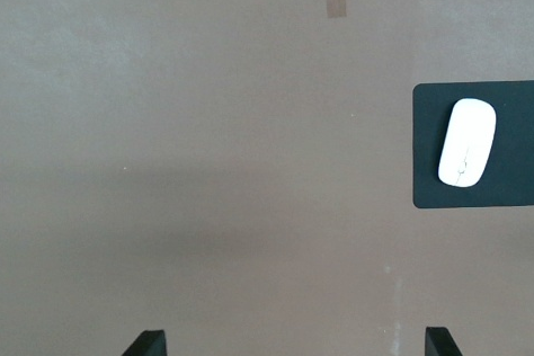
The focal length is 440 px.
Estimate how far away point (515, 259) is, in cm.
59.4
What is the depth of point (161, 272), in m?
0.61
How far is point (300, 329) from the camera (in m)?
0.62
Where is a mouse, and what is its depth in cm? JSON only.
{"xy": [473, 118], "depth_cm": 54.8}
